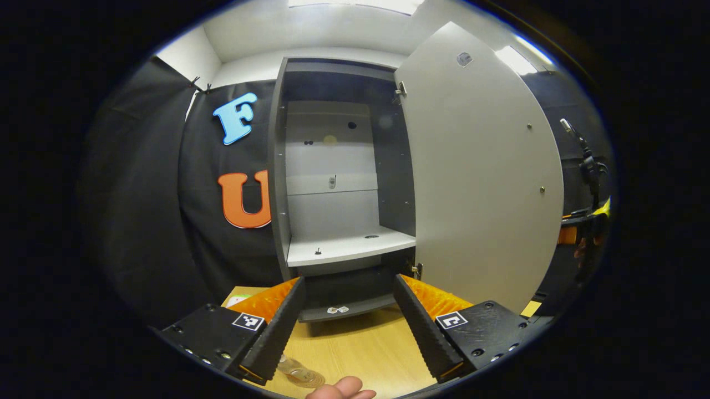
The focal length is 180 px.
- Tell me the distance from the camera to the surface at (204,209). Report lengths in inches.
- 24.1 inches
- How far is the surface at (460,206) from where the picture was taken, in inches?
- 12.2 inches
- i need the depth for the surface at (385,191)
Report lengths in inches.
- 25.2 inches
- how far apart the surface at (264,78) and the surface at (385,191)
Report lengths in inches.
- 40.0 inches
